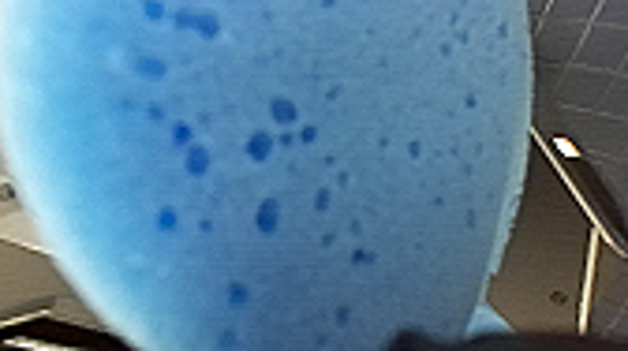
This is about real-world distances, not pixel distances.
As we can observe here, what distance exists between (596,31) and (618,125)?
125 mm

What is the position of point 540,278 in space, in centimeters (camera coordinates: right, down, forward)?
(17.7, 7.5, 24.4)

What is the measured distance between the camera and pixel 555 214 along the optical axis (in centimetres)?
22.8

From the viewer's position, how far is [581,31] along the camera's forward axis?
410 millimetres

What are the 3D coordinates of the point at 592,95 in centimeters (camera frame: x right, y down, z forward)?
(37.9, -11.0, 42.7)

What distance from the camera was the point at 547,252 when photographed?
23.6 cm

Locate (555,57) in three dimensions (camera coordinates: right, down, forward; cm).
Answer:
(33.1, -16.0, 42.9)

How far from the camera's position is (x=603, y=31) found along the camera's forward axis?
40.1 centimetres

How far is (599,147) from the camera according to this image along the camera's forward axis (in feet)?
1.446

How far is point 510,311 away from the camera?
0.861 ft

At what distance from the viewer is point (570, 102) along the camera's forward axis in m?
0.440

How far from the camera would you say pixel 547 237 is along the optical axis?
0.233 meters

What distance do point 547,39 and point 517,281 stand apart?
350 millimetres

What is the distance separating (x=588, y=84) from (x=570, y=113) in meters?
0.041

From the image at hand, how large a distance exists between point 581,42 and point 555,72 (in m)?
0.042

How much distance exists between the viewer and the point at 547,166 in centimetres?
22.1

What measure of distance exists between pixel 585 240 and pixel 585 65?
32.0 cm

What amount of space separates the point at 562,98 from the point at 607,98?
0.048 meters
